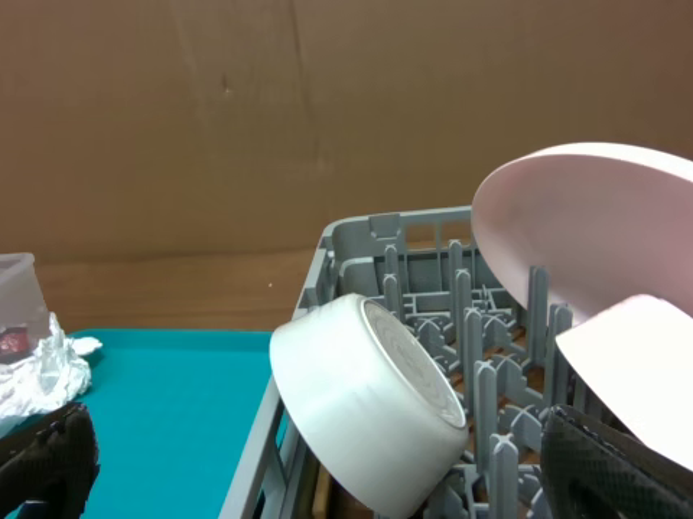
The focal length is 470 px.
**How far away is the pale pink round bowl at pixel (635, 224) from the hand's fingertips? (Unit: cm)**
about 22.3 cm

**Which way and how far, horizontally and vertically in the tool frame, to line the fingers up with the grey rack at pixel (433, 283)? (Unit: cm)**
right 11.0 cm, down 13.7 cm

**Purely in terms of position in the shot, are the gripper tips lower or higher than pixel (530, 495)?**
higher

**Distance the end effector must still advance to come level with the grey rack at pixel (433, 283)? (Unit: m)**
about 0.326 m

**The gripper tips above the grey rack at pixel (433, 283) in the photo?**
no

